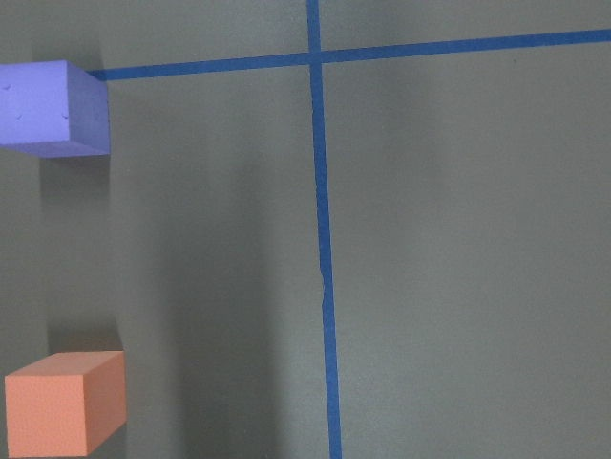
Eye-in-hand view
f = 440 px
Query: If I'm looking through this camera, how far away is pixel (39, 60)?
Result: ~0.386 metres
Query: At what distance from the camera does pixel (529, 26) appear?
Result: ~0.362 metres
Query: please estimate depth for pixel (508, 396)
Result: ~0.361 metres
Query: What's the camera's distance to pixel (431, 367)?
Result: ~0.365 metres
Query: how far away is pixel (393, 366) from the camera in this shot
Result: ~0.367 metres
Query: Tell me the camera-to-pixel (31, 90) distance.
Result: ~0.325 metres
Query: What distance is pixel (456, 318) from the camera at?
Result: ~0.364 metres
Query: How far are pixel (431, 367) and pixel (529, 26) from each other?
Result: ~0.293 metres
